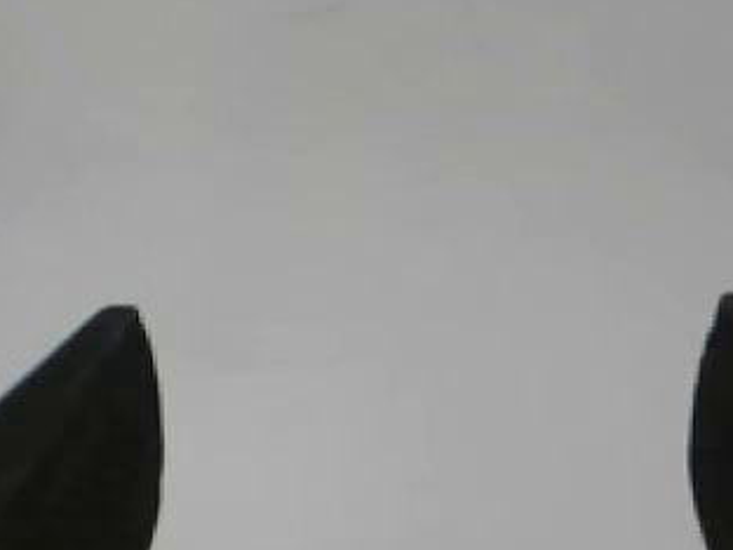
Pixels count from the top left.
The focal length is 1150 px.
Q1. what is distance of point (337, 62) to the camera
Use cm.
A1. 43.6 centimeters.

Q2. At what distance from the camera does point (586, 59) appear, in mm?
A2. 429 millimeters.

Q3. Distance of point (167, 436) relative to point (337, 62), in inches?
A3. 6.2 inches.

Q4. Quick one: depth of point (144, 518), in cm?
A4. 11.8 centimeters.

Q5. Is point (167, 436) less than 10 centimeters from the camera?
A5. Nope.

